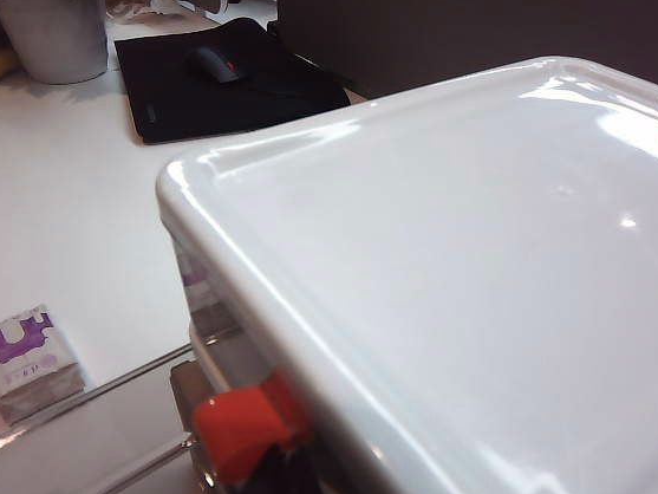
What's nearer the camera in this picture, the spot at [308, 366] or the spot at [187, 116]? The spot at [308, 366]
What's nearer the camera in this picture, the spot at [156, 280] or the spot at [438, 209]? The spot at [438, 209]
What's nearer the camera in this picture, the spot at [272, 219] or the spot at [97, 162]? The spot at [272, 219]
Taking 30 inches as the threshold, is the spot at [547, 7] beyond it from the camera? No
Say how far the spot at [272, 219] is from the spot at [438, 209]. 1.6 inches
